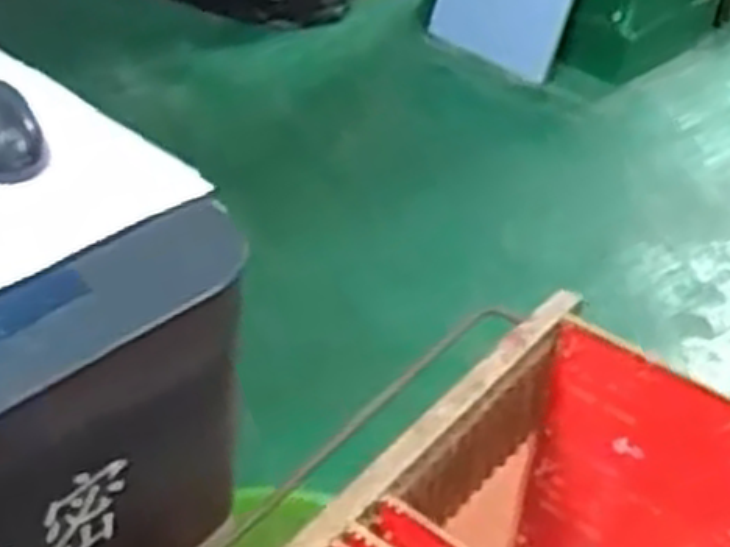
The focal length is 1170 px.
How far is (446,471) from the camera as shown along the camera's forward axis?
0.72 meters

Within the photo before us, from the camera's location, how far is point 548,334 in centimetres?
76.3

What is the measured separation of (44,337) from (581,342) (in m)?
0.36

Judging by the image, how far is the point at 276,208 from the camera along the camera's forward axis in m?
1.66

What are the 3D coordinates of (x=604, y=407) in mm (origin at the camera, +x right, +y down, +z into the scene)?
(150, 81, 772)

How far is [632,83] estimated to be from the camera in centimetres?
270.1

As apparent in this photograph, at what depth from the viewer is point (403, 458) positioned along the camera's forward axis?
67.3cm

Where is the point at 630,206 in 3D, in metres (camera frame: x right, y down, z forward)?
(0.509, -0.137, 2.298)

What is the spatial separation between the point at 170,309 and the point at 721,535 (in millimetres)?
399

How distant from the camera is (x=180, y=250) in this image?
0.59m

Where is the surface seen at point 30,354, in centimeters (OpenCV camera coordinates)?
(-15.3, 3.6, 53.6)

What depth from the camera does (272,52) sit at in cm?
275.1

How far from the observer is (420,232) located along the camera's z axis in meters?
2.12

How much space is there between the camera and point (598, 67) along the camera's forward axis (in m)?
2.70

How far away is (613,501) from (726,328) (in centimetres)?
133.0
